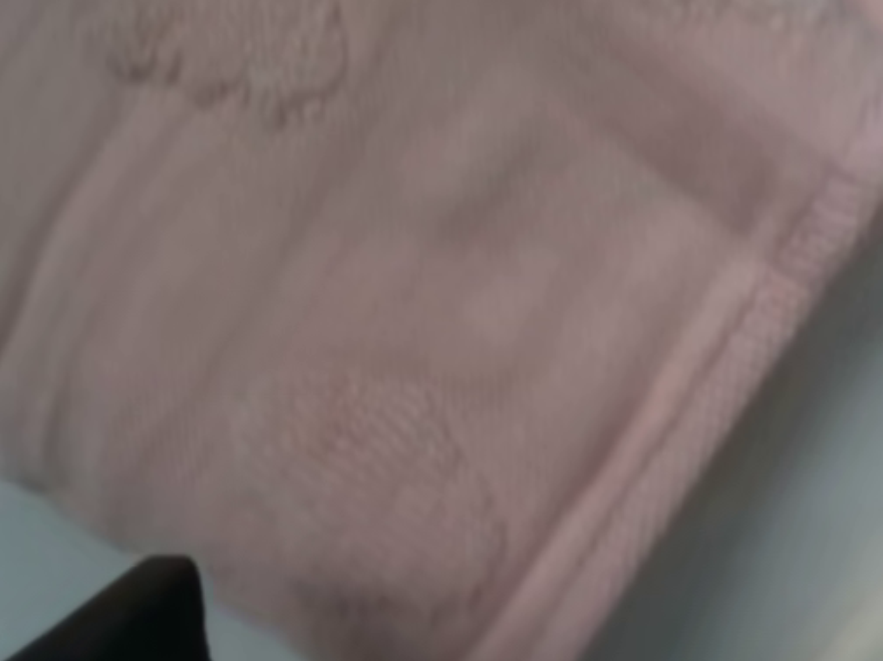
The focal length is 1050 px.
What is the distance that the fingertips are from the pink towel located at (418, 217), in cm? The pink towel is 5.7 cm away.
